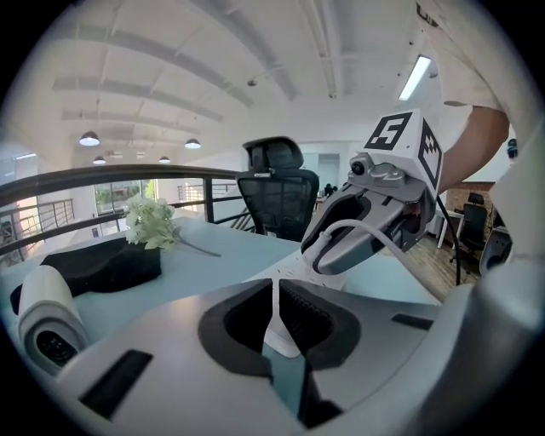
- range to pixel (194, 281): 16.2 cm.
- pixel (297, 109) depth estimate: 305.1 cm.
- pixel (306, 306) camera depth: 6.8 cm.
- pixel (272, 164)–pixel (240, 188) distance: 29.7 cm.
- 3D distance between pixel (364, 201) and pixel (306, 306): 11.7 cm.
- shallower of pixel (272, 164) and pixel (240, 188): Pixel (272, 164).
- pixel (364, 201) camera distance: 12.0 cm.
